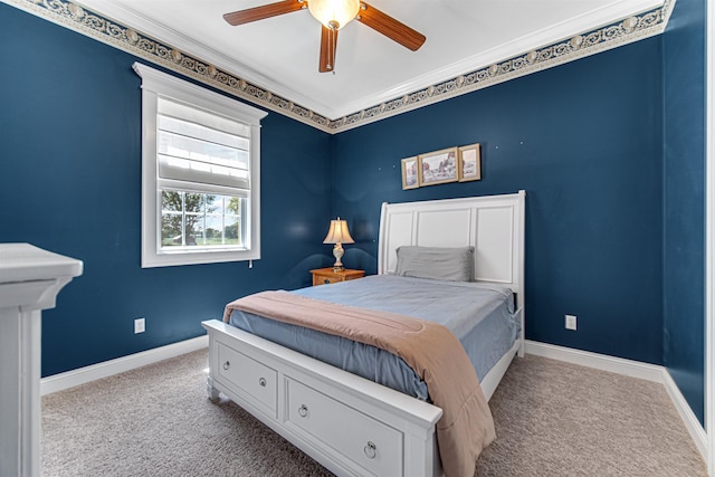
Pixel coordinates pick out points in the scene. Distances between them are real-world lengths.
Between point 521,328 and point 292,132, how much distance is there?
3325 mm

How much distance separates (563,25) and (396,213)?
227 centimetres

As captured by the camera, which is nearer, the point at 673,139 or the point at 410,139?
the point at 673,139

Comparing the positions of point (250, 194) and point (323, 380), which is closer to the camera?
point (323, 380)

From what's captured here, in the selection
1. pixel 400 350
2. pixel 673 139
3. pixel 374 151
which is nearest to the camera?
pixel 400 350

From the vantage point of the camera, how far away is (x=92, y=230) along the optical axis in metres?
2.33

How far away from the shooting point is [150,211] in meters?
2.61

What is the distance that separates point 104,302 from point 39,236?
0.62 meters

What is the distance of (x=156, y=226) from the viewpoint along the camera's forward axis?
265 centimetres

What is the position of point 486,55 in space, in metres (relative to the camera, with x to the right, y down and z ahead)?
(1.26, -1.79, 2.99)

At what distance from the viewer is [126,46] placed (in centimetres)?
249

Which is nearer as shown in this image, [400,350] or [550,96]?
[400,350]

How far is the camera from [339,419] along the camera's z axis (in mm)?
1367

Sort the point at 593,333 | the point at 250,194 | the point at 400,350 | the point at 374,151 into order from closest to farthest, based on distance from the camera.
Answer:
the point at 400,350 → the point at 593,333 → the point at 250,194 → the point at 374,151

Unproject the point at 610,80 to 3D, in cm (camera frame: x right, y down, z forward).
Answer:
(207, -129, 250)

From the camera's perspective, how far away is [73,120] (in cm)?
226

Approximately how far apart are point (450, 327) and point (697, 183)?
1604mm

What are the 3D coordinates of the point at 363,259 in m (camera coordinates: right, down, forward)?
(0.08, 0.29, 4.11)

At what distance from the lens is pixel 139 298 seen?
8.41 feet

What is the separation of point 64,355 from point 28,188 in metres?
1.20

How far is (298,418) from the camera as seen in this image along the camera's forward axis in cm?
154

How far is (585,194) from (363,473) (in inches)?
105

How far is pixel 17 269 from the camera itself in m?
0.38
